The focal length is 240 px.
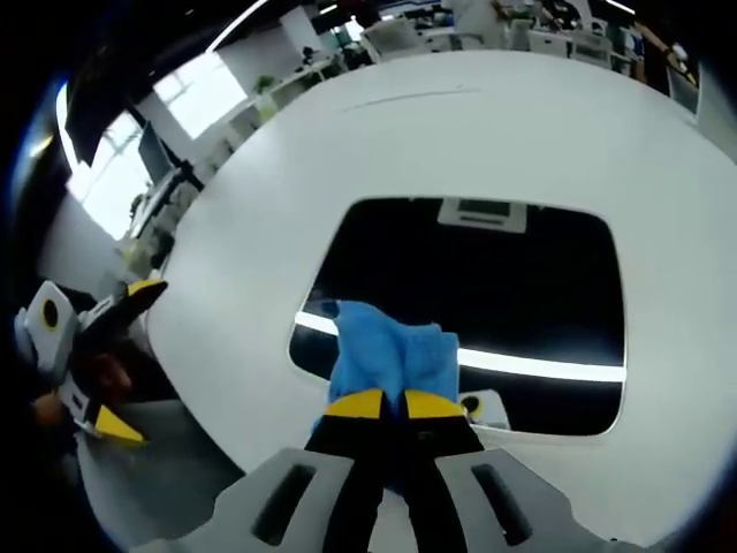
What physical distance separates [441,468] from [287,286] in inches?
7.62

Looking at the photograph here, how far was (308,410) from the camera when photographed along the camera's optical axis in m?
0.146

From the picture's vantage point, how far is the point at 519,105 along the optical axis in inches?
9.73

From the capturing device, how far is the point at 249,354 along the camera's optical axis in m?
0.187

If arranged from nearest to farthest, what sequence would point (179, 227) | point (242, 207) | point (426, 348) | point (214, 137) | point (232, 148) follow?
point (426, 348)
point (242, 207)
point (179, 227)
point (214, 137)
point (232, 148)

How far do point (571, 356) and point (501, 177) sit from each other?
0.162 metres

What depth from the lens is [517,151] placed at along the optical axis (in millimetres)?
199

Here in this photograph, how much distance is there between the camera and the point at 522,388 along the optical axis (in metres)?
0.108

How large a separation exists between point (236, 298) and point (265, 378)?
105 mm

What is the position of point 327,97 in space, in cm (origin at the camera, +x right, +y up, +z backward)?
(-16.2, 55.6, -55.9)

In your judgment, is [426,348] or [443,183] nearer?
[426,348]

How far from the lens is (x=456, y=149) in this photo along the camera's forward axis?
0.228m

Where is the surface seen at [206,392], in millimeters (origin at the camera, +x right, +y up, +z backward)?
(-181, -114, -183)

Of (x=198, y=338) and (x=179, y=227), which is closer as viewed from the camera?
(x=198, y=338)

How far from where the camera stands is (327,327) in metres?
0.169

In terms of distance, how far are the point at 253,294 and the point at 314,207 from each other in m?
0.115

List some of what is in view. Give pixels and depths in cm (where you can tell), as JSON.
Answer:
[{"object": "dark rectangular mirror", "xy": [507, 288]}, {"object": "blue cleaning cloth", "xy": [386, 357], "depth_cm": 11.3}]

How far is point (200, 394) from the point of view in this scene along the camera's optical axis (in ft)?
0.604
